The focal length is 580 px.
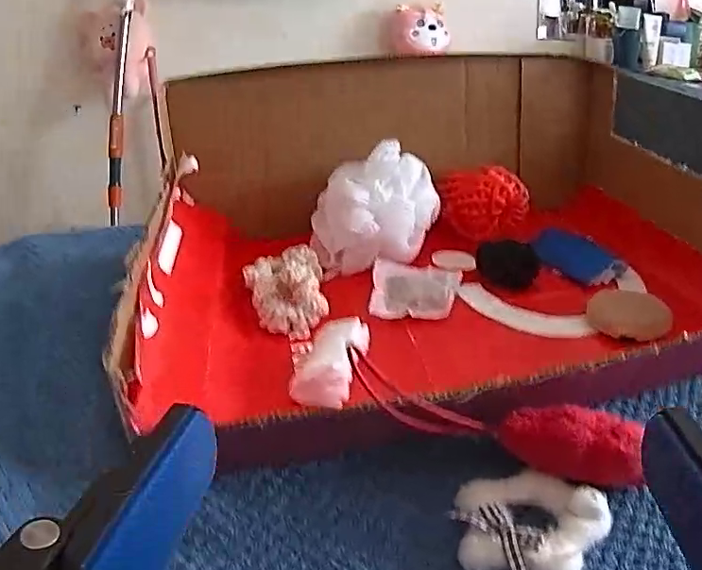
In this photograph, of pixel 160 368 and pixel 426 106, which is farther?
pixel 426 106

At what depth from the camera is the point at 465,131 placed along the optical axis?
17.94 inches

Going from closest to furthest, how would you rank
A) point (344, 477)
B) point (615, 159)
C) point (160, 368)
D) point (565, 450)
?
point (565, 450)
point (344, 477)
point (160, 368)
point (615, 159)

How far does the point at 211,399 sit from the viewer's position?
0.273 metres

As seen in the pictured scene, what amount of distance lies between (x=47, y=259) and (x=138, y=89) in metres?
0.925

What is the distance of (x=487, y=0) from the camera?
1.347 metres

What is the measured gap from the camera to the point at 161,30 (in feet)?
4.148

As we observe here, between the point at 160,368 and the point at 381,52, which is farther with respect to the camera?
the point at 381,52

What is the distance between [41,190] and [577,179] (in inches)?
54.69

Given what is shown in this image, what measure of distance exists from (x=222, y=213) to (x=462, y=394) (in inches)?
11.26

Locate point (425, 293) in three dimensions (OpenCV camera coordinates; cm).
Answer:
(4.5, 0.5, 35.2)

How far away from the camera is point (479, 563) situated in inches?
7.58

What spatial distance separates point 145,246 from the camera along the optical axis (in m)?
0.311

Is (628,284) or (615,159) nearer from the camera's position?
(628,284)

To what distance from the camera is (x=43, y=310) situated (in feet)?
1.242

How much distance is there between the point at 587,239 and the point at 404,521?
308 millimetres

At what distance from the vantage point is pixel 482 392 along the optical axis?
0.229 m

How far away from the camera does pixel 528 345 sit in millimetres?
316

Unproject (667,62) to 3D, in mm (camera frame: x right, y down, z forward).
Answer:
(849, -605, 1333)

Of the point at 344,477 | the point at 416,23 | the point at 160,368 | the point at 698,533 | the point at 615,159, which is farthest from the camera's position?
the point at 416,23

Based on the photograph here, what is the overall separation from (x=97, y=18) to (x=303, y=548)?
1361mm

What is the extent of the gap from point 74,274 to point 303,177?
0.201 meters

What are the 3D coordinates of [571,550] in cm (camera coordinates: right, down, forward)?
(7.7, 9.9, 18.7)
